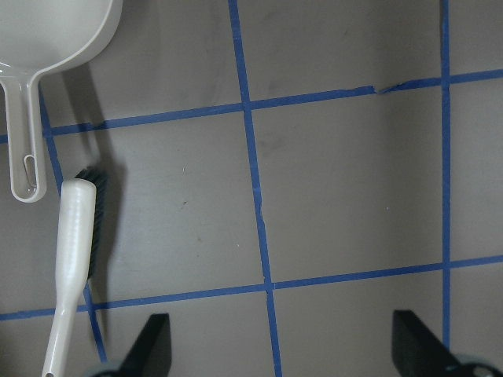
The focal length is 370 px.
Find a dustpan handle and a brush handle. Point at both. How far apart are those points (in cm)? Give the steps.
Dustpan handle: at (28, 184), depth ≈ 37.2 cm
Brush handle: at (75, 224), depth ≈ 40.7 cm
Gap across the image ≈ 5.4 cm
Depth gap = 40.7 − 37.2 = 3.5 cm
Total distance = √(gap across the image² + depth gap²) = √(5.4² + 3.5²) = 6.4 cm
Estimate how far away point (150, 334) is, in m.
0.127
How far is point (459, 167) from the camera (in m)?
0.452
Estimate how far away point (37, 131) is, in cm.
36.9
